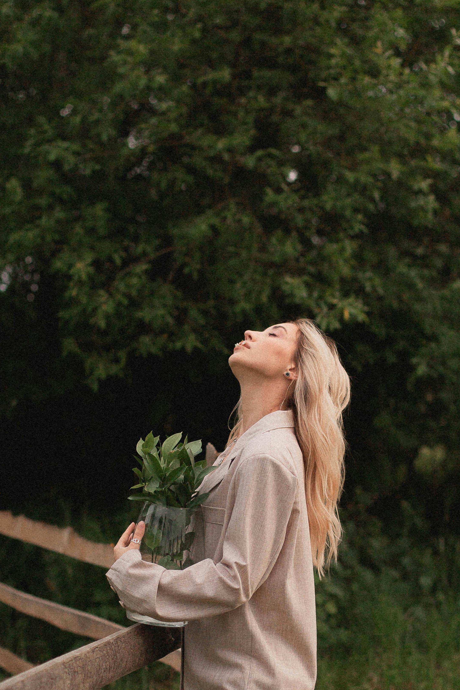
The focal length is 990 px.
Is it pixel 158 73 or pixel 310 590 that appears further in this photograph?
pixel 158 73

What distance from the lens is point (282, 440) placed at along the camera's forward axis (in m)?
2.56

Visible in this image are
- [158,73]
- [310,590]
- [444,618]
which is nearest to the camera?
[310,590]

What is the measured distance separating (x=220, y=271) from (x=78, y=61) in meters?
1.58

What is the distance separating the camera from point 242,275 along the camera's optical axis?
5.48 m

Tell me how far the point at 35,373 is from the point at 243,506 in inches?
193

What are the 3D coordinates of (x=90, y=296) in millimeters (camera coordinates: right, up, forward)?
(-748, 255, 5401)

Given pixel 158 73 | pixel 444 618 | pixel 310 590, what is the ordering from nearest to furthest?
pixel 310 590
pixel 158 73
pixel 444 618

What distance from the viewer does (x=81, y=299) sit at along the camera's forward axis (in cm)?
525

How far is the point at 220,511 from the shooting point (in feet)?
8.58

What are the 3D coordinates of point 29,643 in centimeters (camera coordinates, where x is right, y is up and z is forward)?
(-128, -190, 622)

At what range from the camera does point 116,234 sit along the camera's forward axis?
5.89 metres

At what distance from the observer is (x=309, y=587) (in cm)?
260

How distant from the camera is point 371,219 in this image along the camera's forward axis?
20.6 feet

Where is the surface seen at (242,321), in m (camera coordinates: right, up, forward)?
(0.08, 0.14, 5.98)

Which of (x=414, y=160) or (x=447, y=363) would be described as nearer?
(x=414, y=160)

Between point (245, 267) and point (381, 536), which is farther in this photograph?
point (381, 536)

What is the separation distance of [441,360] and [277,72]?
7.38 feet

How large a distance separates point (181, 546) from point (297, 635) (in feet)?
1.26

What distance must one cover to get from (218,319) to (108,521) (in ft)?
5.70

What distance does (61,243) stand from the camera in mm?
5802

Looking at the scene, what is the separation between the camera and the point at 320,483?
2715mm

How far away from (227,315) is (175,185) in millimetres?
837
